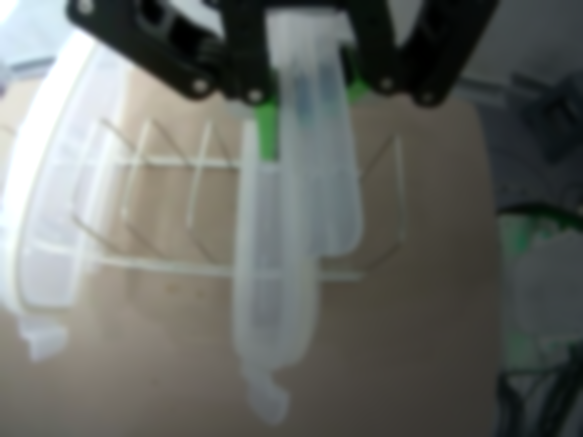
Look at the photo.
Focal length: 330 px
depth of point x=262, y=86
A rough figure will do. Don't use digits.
ninety-nine millimetres
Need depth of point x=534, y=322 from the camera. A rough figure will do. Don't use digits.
three hundred fifty-one millimetres
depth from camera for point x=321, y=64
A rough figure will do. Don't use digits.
one hundred eighteen millimetres
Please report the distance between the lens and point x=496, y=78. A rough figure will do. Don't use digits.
one thousand four hundred twenty-three millimetres
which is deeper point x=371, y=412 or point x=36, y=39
point x=36, y=39
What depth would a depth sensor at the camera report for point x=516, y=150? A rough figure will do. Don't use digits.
one thousand three hundred fifty millimetres
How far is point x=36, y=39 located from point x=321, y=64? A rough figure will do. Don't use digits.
one thousand nine hundred ninety-six millimetres
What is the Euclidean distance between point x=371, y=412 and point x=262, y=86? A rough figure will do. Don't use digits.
two hundred forty-four millimetres
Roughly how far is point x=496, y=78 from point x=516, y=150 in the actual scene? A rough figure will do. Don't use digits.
four hundred thirteen millimetres
